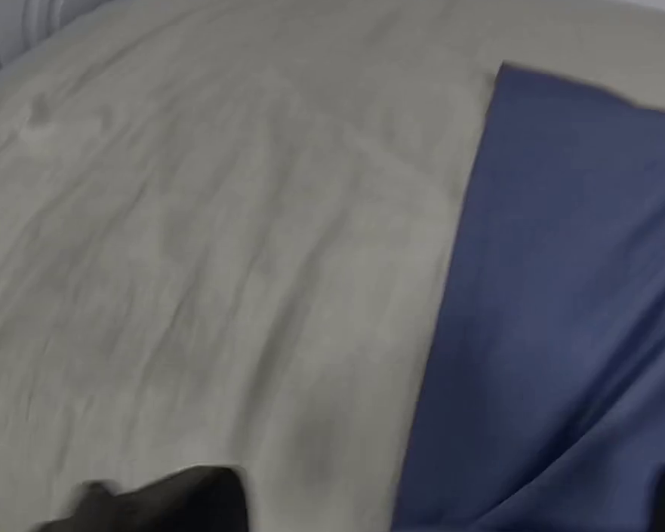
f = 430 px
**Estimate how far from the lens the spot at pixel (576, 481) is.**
16.0 centimetres

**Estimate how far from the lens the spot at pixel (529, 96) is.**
36.5 centimetres

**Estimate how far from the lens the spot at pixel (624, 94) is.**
38.0 centimetres

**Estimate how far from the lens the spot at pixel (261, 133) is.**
36.0 centimetres

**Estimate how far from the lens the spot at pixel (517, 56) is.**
44.1 centimetres

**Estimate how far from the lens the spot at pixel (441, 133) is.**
33.8 centimetres

